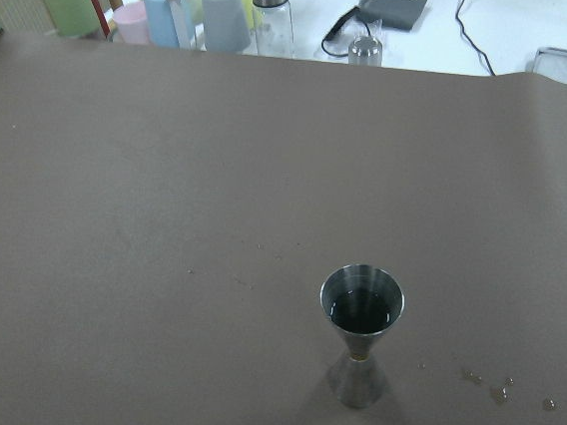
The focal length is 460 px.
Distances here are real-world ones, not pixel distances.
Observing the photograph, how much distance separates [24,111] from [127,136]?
0.171m

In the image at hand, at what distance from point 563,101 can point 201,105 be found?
0.444 metres

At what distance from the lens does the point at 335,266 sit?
1.377 ft

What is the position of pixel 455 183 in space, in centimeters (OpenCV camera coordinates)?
(17.7, -3.0, 47.6)

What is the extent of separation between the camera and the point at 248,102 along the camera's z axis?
0.599 meters

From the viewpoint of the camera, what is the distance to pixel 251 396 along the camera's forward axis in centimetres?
34.8

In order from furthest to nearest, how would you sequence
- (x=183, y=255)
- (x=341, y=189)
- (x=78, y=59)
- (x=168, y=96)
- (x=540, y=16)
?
(x=540, y=16) → (x=78, y=59) → (x=168, y=96) → (x=341, y=189) → (x=183, y=255)

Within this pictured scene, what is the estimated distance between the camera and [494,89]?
571mm

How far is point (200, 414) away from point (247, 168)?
0.870 feet

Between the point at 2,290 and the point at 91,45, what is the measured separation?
45.1 centimetres

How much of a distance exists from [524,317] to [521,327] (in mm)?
10

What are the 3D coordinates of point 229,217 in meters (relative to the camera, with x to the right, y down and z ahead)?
(-0.055, 0.006, 0.470)

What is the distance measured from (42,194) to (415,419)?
0.440 metres

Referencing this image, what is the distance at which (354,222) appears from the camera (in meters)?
0.452

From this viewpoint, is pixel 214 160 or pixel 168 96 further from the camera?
pixel 168 96

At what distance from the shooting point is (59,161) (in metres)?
0.552

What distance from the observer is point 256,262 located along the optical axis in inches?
16.93

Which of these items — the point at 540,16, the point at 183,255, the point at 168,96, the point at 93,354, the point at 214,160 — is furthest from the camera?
the point at 540,16

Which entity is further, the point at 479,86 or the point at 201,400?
the point at 479,86

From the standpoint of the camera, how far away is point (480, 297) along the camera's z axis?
0.387 m

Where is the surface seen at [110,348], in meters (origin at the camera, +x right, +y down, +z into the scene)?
(-0.143, 0.113, 0.385)

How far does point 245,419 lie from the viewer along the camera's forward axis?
338 mm

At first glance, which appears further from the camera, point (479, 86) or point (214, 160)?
point (479, 86)
